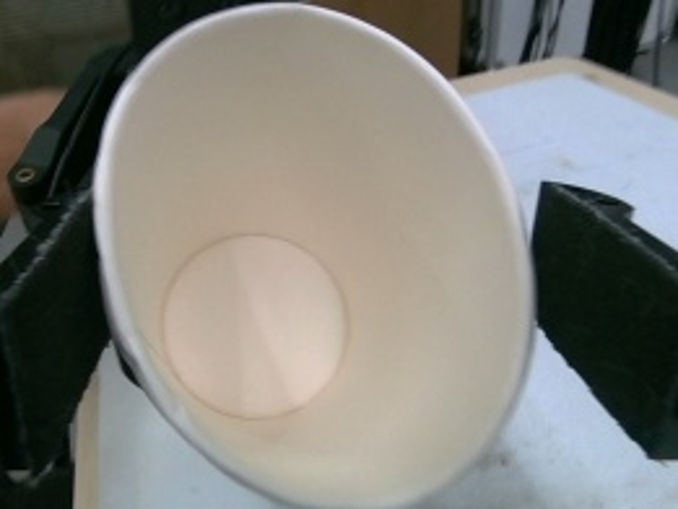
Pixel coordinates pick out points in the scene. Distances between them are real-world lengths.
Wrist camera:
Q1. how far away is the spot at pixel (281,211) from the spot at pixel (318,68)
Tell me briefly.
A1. Around 4.8 centimetres.

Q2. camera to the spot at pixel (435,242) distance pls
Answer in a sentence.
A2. I'd estimate 12.9 centimetres.

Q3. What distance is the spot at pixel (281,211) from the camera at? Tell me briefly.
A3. Estimated at 16.0 centimetres.

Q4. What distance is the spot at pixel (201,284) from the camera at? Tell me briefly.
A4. Roughly 15.0 centimetres.

